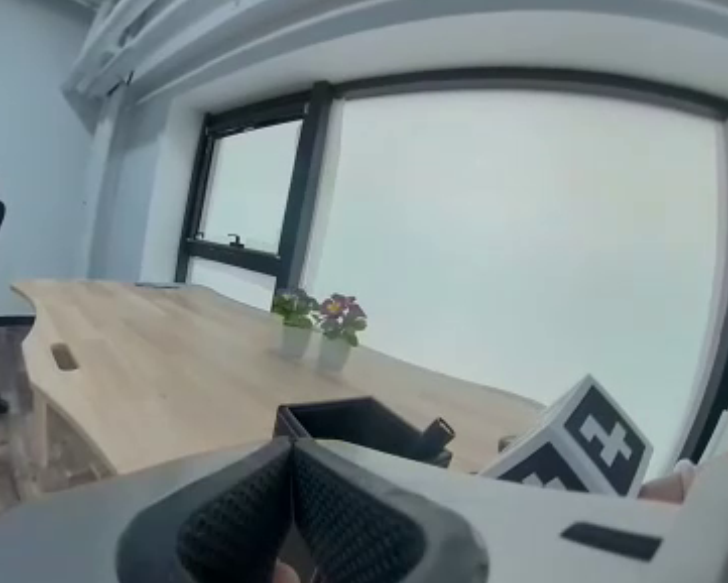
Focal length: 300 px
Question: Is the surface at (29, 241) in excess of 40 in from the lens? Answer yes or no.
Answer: Yes

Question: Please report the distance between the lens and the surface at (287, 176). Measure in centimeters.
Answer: The camera is 143.4 cm from the surface at (287, 176).

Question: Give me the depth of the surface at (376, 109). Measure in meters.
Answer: The surface at (376, 109) sits about 1.259 m away.

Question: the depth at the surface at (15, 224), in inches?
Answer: 50.0 in.

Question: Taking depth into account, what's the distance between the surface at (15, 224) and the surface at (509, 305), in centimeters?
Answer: Estimated: 303.8 cm.

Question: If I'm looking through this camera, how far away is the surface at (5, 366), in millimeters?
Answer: About 978 mm.

